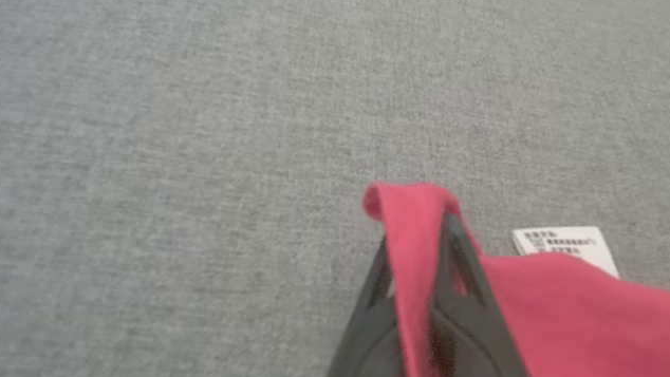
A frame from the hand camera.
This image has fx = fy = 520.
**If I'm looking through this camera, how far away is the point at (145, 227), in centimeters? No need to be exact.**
around 12 centimeters

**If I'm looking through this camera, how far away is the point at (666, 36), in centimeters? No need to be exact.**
around 20 centimeters

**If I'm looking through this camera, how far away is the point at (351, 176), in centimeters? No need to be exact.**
around 13 centimeters

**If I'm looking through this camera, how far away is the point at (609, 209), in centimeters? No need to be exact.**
around 14 centimeters

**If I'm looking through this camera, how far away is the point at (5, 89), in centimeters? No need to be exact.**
around 14 centimeters

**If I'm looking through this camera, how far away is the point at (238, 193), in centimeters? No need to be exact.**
around 13 centimeters

